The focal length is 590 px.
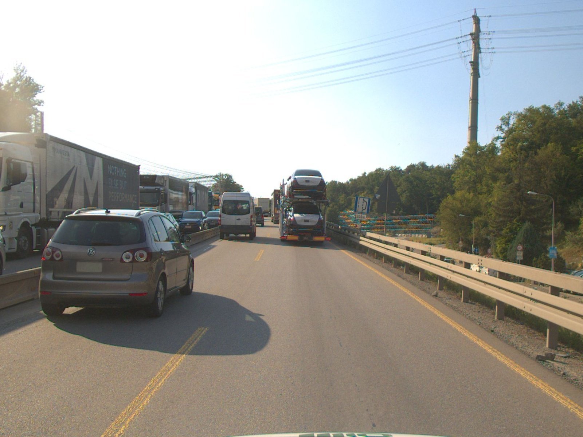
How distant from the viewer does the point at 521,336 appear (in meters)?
8.05

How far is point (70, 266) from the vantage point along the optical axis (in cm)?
769

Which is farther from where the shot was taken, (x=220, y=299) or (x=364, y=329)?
(x=220, y=299)

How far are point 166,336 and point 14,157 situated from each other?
528 inches

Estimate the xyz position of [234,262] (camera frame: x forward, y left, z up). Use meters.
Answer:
(19.18, 1.86, -1.34)

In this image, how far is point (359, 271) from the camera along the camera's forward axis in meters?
16.8

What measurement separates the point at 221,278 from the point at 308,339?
294 inches

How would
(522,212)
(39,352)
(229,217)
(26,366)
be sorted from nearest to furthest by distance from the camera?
(26,366) → (39,352) → (229,217) → (522,212)

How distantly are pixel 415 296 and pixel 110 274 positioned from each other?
20.5 feet

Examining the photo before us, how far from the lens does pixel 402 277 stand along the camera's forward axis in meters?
15.2

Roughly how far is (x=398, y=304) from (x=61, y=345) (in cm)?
588

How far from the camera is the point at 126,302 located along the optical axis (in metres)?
7.74

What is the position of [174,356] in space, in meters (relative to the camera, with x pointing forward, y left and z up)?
(6.51, 1.28, -1.44)

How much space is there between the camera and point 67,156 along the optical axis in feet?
74.6

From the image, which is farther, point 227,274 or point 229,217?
point 229,217

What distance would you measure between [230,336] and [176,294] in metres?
3.27

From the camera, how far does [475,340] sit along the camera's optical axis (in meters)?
7.50

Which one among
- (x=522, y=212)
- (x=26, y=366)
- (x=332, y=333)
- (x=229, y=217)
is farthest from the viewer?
(x=522, y=212)

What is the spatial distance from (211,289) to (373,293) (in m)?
3.38

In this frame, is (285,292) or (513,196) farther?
(513,196)

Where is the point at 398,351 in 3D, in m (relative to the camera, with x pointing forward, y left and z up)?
(6.78, -1.24, -1.47)

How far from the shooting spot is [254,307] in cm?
992

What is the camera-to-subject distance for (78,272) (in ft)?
25.4
